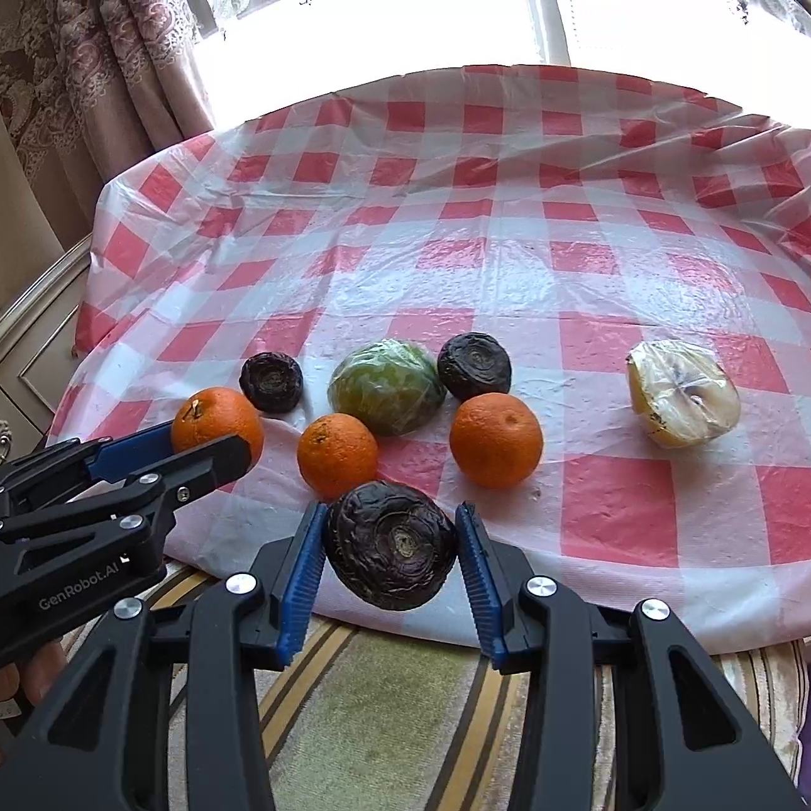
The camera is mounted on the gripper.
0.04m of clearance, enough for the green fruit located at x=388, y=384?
no
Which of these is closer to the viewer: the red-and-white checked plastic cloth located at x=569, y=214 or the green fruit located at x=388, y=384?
the green fruit
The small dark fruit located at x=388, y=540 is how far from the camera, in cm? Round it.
11cm
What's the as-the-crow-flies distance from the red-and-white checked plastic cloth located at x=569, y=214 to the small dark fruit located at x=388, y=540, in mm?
381mm
